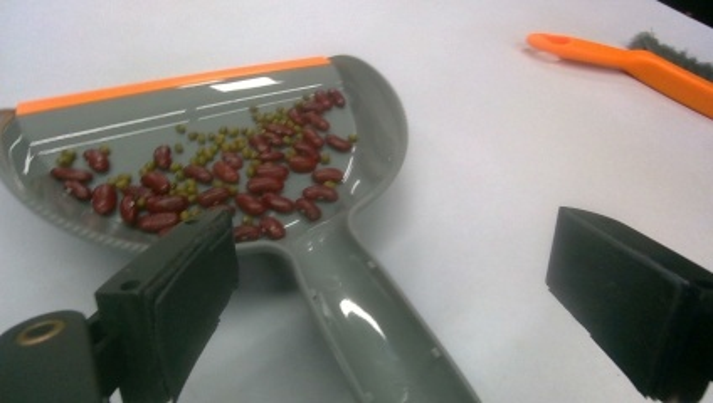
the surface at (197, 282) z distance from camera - 72 millimetres
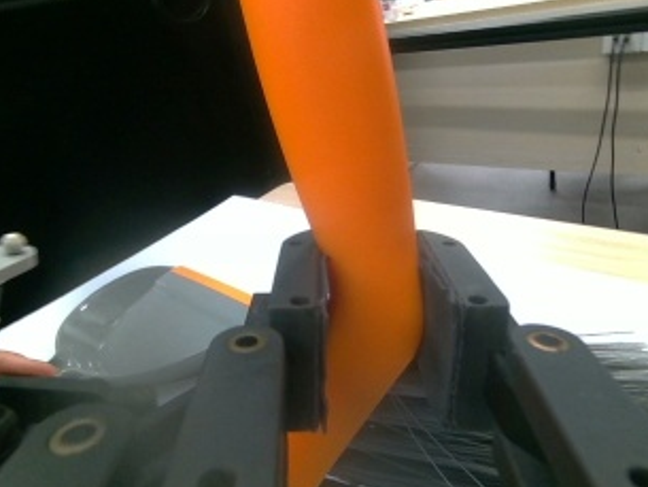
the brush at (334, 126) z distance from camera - 80 millimetres
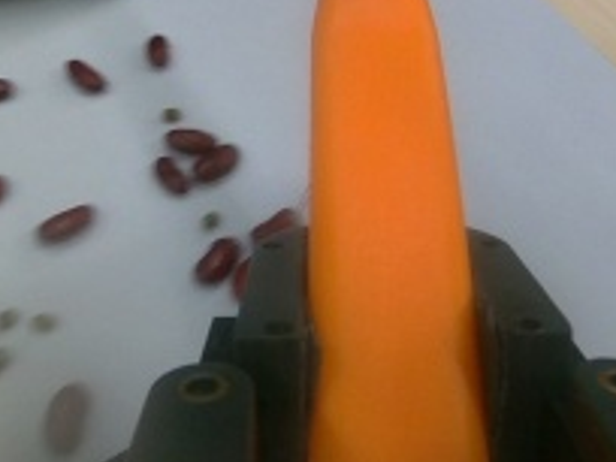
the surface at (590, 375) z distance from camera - 70 millimetres
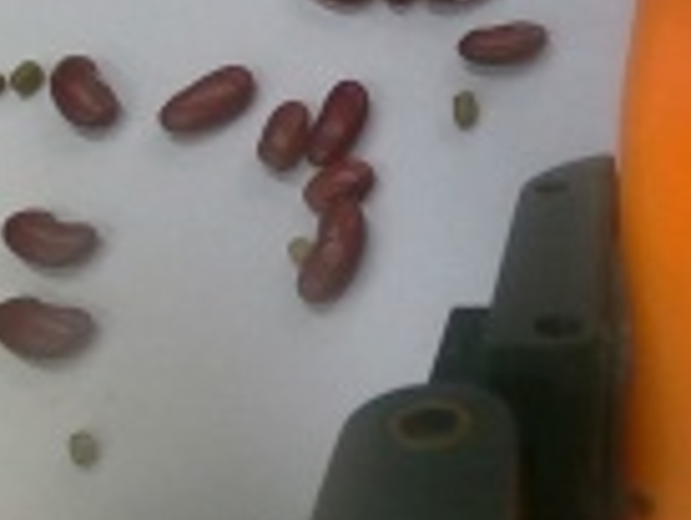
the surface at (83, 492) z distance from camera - 176 millimetres
